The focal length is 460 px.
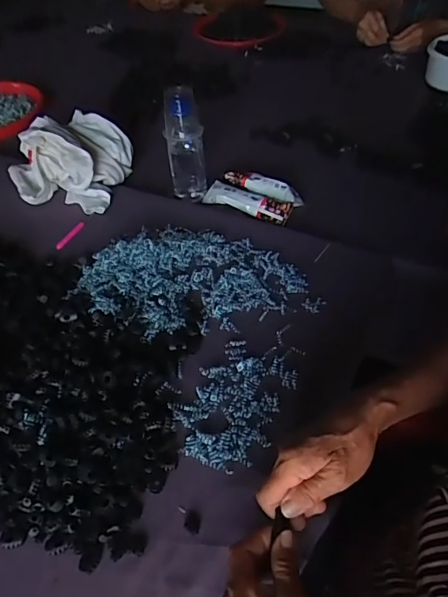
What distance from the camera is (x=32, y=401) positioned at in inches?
19.36

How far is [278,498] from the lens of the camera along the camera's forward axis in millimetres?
371

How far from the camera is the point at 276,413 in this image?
1.689ft

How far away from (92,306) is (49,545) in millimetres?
278

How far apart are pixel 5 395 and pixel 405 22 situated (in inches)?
50.03

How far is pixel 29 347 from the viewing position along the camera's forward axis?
544 millimetres

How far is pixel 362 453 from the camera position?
0.364 metres

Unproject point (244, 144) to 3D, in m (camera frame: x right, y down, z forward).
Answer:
(0.041, -0.316, 0.937)

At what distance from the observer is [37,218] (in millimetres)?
767

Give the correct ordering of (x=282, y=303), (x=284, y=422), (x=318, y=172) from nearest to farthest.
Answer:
(x=284, y=422)
(x=282, y=303)
(x=318, y=172)

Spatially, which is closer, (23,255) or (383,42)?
(23,255)

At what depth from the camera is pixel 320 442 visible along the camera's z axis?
369 millimetres

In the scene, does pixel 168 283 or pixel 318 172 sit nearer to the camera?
pixel 168 283

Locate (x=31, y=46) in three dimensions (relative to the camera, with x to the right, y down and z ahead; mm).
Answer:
(-555, -724, 1317)

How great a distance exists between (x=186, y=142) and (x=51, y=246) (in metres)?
0.269

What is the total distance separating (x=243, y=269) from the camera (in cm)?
66.5

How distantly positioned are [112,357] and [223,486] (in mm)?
196

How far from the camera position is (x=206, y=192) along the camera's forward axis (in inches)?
32.66

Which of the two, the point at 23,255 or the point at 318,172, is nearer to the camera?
the point at 23,255

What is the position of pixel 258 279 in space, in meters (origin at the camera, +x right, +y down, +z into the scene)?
(0.050, -0.027, 0.653)

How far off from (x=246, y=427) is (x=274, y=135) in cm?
66.4

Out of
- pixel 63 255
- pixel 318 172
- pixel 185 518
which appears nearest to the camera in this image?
pixel 185 518

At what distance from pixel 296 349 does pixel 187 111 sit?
0.418 meters
